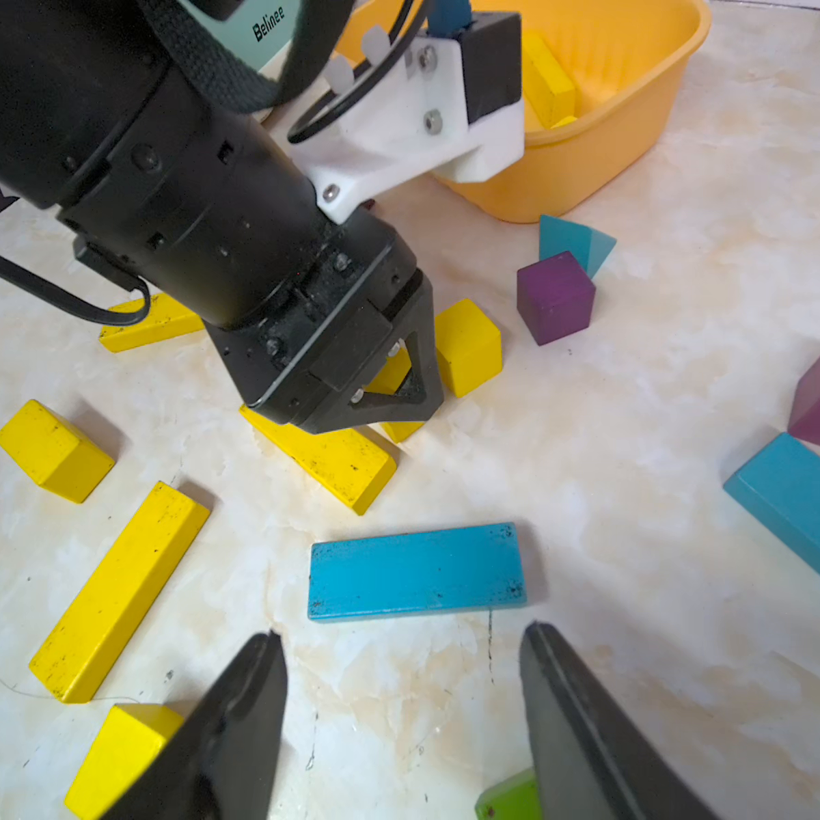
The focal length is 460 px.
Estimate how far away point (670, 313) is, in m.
0.244
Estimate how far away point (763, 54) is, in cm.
33.5
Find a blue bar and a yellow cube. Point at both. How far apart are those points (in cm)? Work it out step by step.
Blue bar: at (439, 570), depth ~ 18.9 cm
Yellow cube: at (43, 442), depth ~ 25.5 cm
Gap in the image plane ~ 21.9 cm
Depth gap = 25.5 - 18.9 = 6.6 cm
Straight-line distance = sqrt(gap in the image plane**2 + depth gap**2) = sqrt(21.9**2 + 6.6**2) = 22.9 cm
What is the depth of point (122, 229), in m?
0.117
